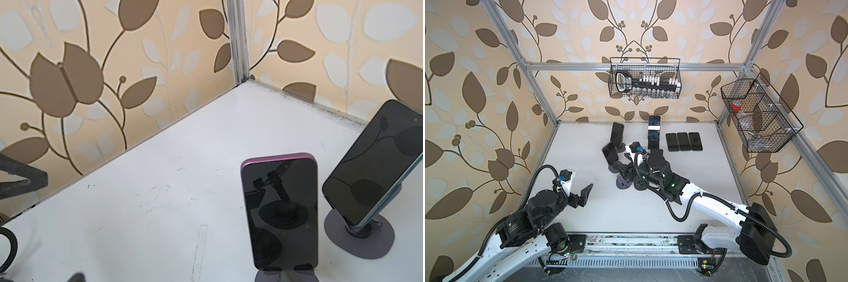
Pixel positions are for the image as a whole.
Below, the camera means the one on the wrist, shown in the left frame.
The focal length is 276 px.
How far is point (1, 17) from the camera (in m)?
0.501
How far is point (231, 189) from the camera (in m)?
0.508
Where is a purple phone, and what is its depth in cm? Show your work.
Pixel: (281, 211)
Opposite edges: (247, 215), (317, 210)
Span in the image = √((317 − 247)² + (215 − 210)²) = 70 px
True span ≈ 7.0 cm
Distance = focal length × true span / span in the image = 276 × 7.0 / 70 = 27.6 cm
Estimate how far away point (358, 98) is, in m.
0.592
